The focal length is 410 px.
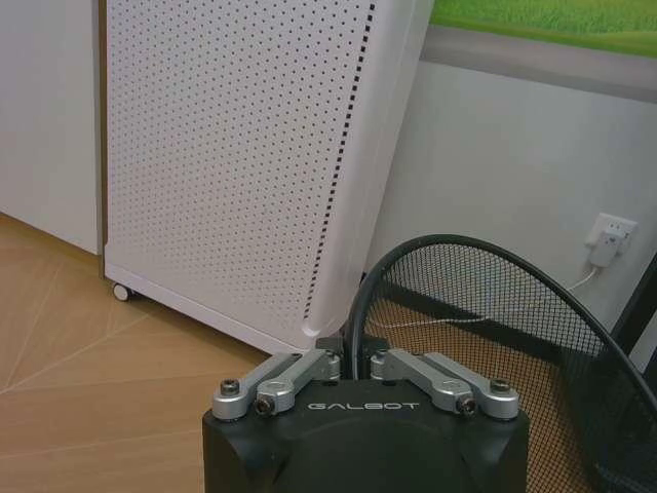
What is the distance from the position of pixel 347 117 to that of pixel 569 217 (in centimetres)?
70.2

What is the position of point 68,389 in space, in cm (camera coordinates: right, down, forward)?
(-47.2, 24.8, 72.7)

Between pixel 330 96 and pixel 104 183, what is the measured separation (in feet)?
1.932

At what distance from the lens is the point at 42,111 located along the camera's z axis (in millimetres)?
949

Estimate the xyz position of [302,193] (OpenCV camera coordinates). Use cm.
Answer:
(-4.7, -10.3, 70.8)

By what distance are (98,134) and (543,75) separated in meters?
1.042

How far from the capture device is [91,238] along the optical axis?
101.3 centimetres

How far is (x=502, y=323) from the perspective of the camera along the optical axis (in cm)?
116.0

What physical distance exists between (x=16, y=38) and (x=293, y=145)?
745 millimetres

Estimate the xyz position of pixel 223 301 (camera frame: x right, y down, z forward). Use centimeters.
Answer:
(-22.3, 10.2, 85.1)

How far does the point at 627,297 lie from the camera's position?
101.7 centimetres

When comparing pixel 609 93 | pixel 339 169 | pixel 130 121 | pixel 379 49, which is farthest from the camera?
pixel 609 93

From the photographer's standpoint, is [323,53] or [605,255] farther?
[605,255]

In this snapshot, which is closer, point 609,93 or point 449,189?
point 609,93

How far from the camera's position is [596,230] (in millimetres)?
995

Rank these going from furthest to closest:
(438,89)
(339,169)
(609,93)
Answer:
1. (438,89)
2. (609,93)
3. (339,169)

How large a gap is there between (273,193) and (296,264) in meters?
0.136

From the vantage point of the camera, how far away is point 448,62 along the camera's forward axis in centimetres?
102.7

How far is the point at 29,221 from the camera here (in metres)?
1.094

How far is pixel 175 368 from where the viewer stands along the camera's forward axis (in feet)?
2.727

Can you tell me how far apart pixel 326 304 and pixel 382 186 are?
29.6cm

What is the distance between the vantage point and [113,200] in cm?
90.2

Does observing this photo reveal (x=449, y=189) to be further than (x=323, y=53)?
Yes
